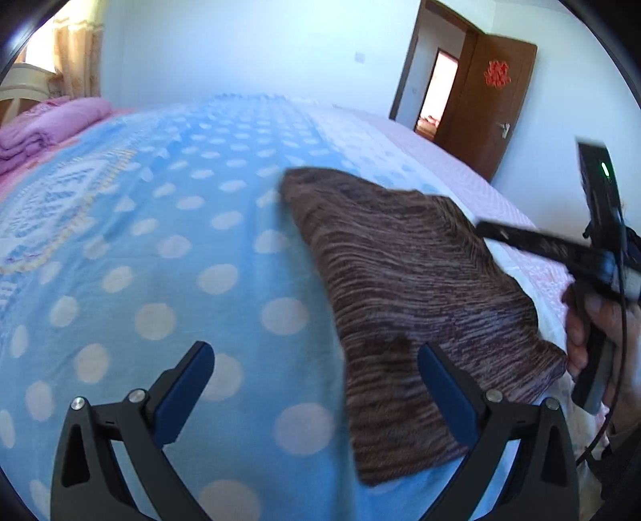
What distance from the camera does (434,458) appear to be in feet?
0.291

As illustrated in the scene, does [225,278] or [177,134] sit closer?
[225,278]

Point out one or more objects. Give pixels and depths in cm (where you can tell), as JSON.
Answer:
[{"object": "folded brown knitted garment", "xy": [405, 289], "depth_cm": 16.3}, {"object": "blue polka-dot bedspread", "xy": [168, 249], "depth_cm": 17.5}, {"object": "brown door", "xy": [493, 92]}]

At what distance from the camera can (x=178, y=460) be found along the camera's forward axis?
77mm

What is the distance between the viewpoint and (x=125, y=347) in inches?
4.38

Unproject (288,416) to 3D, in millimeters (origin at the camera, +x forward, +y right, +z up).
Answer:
(110, -12, -73)

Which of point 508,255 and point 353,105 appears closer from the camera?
point 508,255

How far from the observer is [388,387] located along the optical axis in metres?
0.116

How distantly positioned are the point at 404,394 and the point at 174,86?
222.3 cm

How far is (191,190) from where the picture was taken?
0.242 m

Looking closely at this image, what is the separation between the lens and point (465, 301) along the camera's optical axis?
170mm

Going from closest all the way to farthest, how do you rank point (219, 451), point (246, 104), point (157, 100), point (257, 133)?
point (219, 451) < point (257, 133) < point (246, 104) < point (157, 100)

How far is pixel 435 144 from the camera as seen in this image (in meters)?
2.308

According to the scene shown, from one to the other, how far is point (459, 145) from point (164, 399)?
2830 millimetres

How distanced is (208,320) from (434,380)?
12.8cm

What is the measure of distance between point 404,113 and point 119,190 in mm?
4254

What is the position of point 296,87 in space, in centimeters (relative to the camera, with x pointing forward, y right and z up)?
(156.3, -13.4, 150.1)

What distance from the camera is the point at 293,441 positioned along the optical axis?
0.101m
